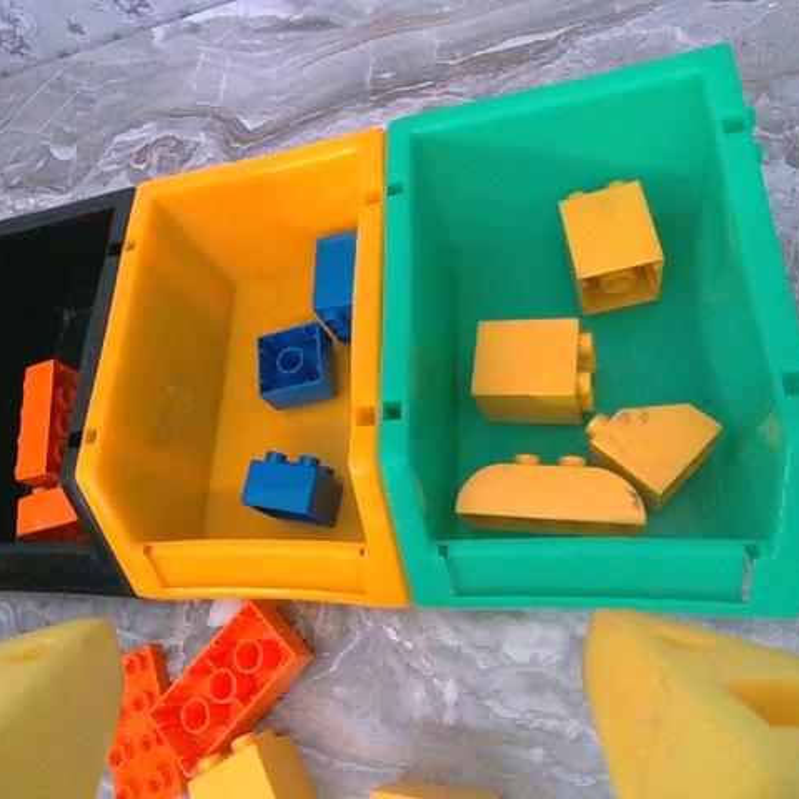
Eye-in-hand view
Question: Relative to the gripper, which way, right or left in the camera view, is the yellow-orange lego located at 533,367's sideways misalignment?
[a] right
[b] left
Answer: [a] right

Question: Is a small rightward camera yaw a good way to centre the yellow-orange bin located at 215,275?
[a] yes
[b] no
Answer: [b] no

